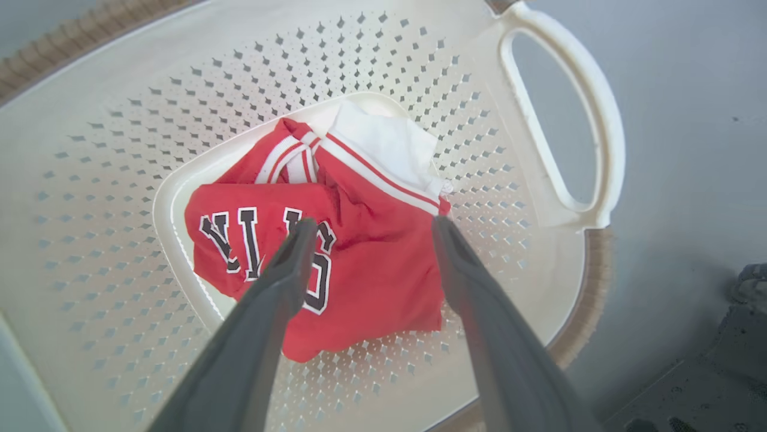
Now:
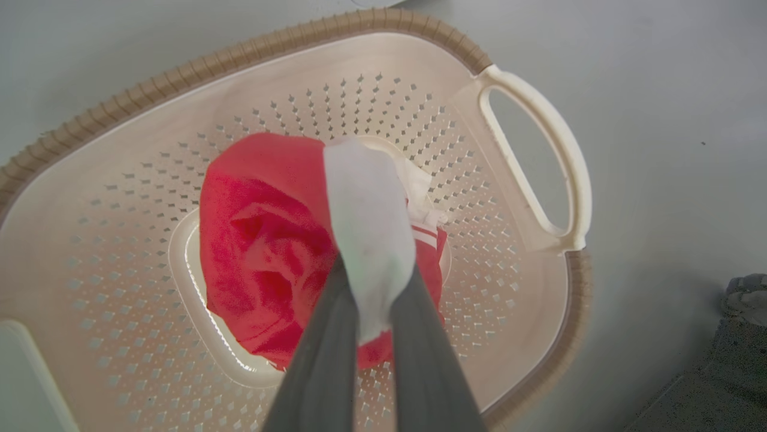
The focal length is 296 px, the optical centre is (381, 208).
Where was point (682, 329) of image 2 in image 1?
[689, 314]
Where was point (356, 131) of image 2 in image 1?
[356, 85]
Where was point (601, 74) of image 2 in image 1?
[636, 32]
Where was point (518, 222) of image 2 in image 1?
[532, 194]
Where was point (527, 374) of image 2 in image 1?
hidden
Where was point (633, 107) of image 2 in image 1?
[668, 73]
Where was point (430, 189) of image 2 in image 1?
[435, 155]
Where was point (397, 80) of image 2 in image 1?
[404, 22]
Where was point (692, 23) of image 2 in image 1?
out of view
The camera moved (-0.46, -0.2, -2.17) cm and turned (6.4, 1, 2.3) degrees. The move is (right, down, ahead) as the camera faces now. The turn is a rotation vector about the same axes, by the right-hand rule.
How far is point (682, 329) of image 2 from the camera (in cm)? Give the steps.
In image 1: (689, 314)
Lens distortion: too large to triangulate
Depth ≈ 35.2 cm
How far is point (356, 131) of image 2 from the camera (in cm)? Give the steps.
In image 1: (356, 85)
Lens distortion: small
With the camera's turn undone = (356, 85) rotated by (-6.4, -1, -2.3) degrees = (348, 123)
Disparity in x = 348 − 356 = -8 px, too small to triangulate
Depth ≈ 27.5 cm
